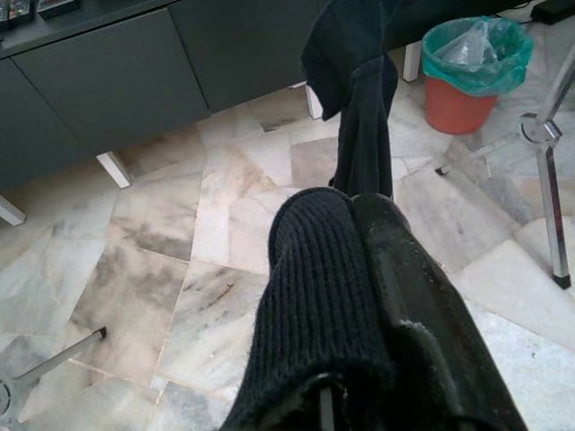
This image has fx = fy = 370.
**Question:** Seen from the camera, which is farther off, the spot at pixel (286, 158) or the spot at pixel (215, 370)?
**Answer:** The spot at pixel (286, 158).

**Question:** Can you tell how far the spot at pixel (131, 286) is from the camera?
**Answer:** 99.4 cm.

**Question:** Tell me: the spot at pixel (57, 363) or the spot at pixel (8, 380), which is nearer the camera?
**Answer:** The spot at pixel (8, 380).

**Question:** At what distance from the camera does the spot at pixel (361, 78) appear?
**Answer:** 22.5 cm.

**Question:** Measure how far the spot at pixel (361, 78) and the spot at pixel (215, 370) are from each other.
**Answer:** 78.3 cm.

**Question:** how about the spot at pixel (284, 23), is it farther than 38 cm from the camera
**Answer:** Yes.

